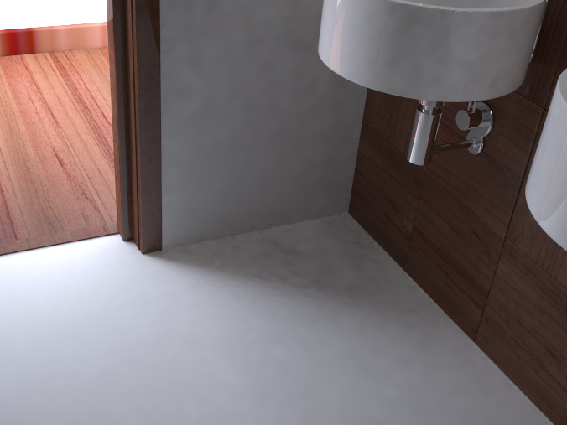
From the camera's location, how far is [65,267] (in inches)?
78.0

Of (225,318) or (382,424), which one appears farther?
(225,318)

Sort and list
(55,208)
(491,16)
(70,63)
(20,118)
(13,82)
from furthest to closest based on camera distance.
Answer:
(70,63)
(13,82)
(20,118)
(55,208)
(491,16)

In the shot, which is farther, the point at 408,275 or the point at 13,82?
the point at 13,82

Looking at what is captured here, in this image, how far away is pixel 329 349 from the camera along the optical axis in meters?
1.80

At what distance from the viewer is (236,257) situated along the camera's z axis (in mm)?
2086

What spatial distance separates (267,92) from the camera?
77.5 inches

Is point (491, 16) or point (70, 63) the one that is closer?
point (491, 16)

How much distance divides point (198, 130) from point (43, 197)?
0.63 metres

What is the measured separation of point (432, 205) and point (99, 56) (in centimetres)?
189

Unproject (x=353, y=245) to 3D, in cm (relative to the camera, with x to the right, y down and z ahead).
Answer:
(20, 10, 219)

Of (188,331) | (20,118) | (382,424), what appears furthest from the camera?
(20,118)

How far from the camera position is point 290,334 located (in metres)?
1.84

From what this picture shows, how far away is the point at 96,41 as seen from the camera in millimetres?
3303

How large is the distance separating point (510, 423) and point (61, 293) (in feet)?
3.70

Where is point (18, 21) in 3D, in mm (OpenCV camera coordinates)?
(-1121, -810, 3134)

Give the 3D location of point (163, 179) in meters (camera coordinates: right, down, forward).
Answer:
(-0.32, -0.09, 1.97)

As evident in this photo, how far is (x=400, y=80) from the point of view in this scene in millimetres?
1344

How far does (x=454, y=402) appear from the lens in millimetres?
1689

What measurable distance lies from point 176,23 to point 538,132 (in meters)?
0.85

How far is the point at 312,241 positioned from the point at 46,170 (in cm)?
90

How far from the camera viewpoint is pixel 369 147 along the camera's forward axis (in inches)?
84.7

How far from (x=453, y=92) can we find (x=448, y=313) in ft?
2.54
